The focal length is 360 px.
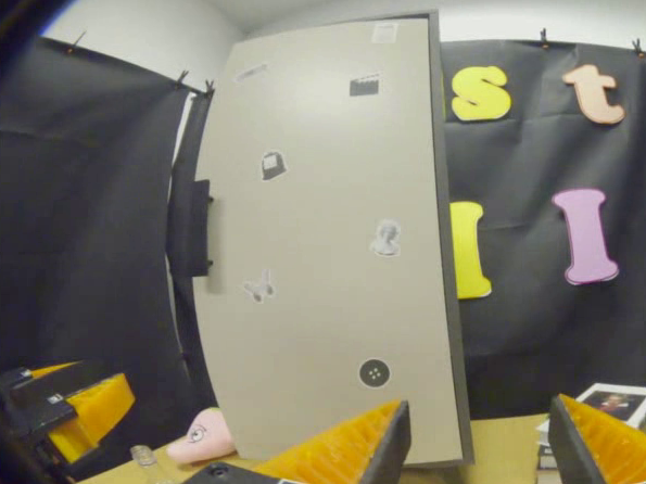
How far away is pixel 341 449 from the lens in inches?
3.94

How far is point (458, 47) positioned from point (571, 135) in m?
0.522

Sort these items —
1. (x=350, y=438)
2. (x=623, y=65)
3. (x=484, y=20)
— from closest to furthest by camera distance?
(x=350, y=438), (x=623, y=65), (x=484, y=20)

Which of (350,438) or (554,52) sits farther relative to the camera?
(554,52)

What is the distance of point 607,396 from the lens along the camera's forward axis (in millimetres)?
452

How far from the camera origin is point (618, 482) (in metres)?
0.044

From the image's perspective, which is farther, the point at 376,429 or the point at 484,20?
the point at 484,20

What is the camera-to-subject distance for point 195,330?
42.94 inches

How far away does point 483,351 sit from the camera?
2.533ft

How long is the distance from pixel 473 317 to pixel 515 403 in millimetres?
308

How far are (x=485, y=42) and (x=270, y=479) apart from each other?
1273mm

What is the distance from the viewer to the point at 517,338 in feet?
2.394

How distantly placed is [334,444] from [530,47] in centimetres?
126.6

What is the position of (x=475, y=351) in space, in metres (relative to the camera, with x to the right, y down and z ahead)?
(0.375, 0.323, 0.782)

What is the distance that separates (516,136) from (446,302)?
2.321ft

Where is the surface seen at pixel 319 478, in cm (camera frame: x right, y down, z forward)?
(-1.0, 7.8, 8.3)

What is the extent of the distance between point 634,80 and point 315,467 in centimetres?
124.6

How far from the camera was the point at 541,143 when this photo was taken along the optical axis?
0.767 metres

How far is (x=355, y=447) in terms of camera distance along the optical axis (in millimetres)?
101

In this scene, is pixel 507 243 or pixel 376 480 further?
pixel 507 243

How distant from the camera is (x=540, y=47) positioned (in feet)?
2.715

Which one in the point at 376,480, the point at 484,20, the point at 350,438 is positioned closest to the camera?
the point at 376,480

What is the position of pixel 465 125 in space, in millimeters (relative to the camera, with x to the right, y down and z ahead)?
(370, -383, 867)
